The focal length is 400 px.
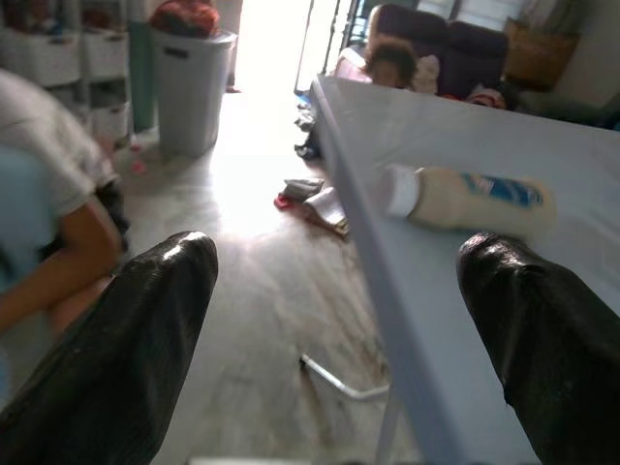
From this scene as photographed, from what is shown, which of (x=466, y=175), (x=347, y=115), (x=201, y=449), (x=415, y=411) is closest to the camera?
(x=415, y=411)

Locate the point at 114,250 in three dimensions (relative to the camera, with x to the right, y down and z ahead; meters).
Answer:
(-0.330, 0.030, 0.655)

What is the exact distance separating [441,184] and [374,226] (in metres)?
0.063

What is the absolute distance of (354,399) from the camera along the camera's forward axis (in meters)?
0.963

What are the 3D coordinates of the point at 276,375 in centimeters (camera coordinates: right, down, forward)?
(-9.3, 35.9, 99.3)

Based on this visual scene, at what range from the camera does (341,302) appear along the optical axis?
1250mm

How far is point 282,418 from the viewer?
0.909 m

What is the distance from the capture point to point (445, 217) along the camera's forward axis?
32.2 centimetres

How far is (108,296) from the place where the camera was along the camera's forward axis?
0.066 metres

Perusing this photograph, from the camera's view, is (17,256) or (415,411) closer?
(415,411)

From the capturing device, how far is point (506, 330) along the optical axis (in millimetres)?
79

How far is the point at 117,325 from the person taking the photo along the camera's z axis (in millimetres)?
60

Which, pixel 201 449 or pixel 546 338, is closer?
pixel 546 338

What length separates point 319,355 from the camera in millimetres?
1070

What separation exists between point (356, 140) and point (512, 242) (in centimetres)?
41.7

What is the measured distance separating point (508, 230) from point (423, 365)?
170 mm

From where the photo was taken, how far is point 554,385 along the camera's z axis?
0.066m

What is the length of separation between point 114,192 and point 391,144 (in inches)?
24.59

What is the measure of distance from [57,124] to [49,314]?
307 mm

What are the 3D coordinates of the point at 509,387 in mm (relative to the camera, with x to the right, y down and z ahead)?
(39, 31, 79)

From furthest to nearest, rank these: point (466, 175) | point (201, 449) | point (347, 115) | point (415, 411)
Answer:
point (201, 449), point (347, 115), point (466, 175), point (415, 411)

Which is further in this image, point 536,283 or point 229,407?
point 229,407

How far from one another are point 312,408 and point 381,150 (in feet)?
2.304
